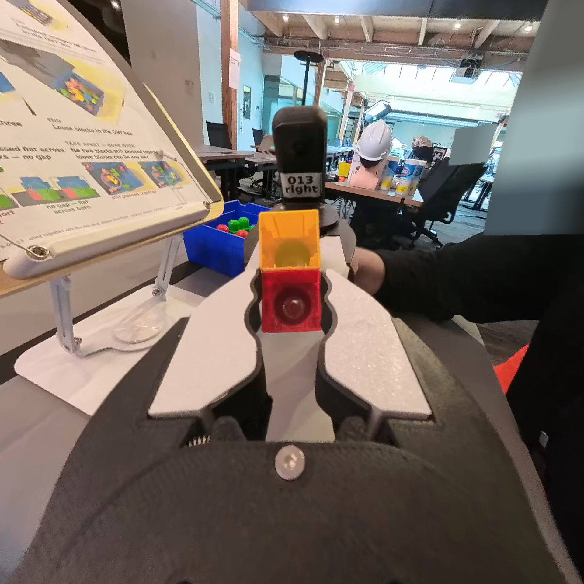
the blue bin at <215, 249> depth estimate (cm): 49.3
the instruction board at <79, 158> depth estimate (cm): 24.0
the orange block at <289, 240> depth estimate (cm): 12.7
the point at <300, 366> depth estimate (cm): 34.6
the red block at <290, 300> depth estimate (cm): 13.1
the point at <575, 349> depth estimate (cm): 25.2
